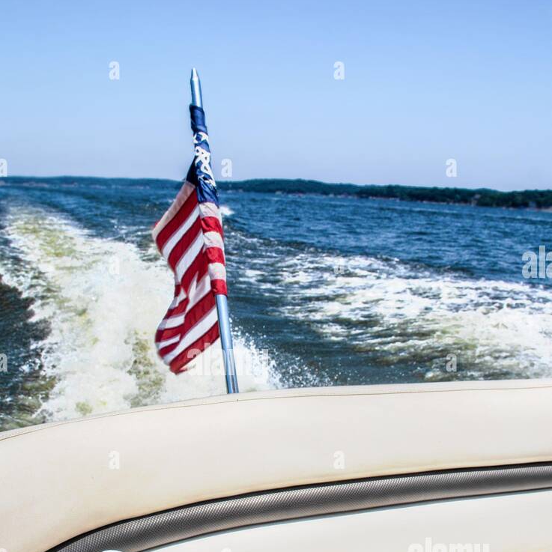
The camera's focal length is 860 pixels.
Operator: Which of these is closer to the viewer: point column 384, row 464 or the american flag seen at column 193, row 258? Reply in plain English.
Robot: Of point column 384, row 464 and the american flag seen at column 193, row 258, the one in front from the camera's view is point column 384, row 464.
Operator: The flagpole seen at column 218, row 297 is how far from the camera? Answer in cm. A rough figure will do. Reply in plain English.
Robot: The camera sees the flagpole seen at column 218, row 297 at a depth of 159 centimeters.
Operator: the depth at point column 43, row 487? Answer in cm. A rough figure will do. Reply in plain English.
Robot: In camera coordinates, point column 43, row 487 has a depth of 84 centimeters.
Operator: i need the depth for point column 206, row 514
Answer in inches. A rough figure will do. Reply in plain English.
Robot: The distance from the camera to point column 206, row 514 is 38 inches.
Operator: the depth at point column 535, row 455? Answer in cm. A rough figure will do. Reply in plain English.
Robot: Point column 535, row 455 sits 108 centimeters from the camera.
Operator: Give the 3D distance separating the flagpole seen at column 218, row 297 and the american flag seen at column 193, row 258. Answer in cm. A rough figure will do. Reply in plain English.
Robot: The distance separating the flagpole seen at column 218, row 297 and the american flag seen at column 193, row 258 is roughly 14 centimeters.
